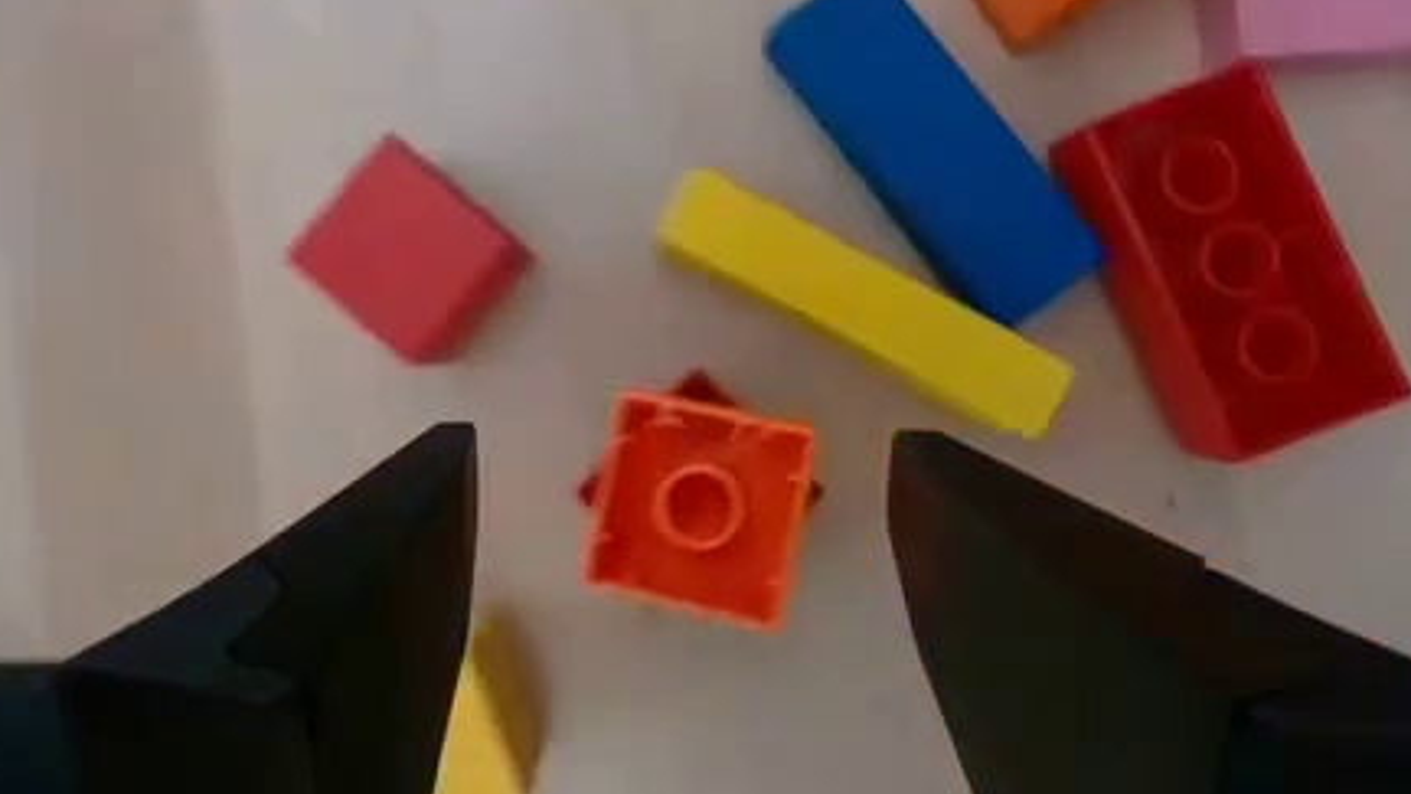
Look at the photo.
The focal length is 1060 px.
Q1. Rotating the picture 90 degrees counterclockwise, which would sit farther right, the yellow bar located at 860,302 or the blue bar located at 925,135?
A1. the yellow bar

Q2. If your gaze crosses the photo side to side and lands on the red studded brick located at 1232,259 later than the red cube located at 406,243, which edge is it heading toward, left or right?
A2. right

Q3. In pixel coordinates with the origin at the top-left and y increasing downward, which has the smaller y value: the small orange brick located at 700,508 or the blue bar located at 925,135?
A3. the blue bar

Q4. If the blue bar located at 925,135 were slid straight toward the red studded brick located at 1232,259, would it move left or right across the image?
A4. right

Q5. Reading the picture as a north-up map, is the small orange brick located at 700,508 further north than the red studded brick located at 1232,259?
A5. no

